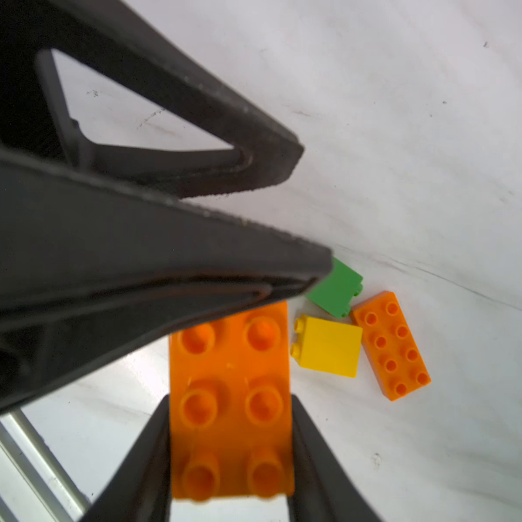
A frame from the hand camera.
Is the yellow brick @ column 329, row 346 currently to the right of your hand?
yes
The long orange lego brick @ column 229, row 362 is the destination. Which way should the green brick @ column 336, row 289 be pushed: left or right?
left
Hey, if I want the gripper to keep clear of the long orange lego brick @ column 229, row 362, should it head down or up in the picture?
down
